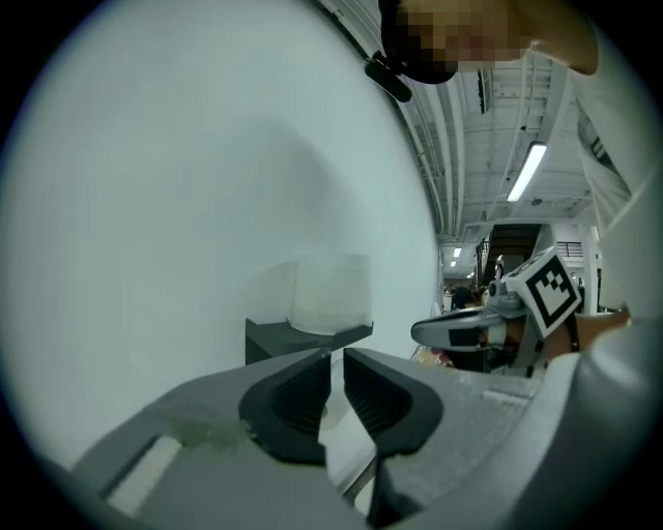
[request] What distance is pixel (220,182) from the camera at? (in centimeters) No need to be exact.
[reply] Somewhere near 14cm.
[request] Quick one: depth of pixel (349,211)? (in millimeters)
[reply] Looks like 339mm.
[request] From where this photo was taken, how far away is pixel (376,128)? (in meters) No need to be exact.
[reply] The camera is 0.48m from pixel (376,128).
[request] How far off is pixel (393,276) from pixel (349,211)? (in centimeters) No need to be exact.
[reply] 37cm or so.
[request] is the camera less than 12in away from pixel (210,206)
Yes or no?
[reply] yes
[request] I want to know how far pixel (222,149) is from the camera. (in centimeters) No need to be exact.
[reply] 13cm, roughly.
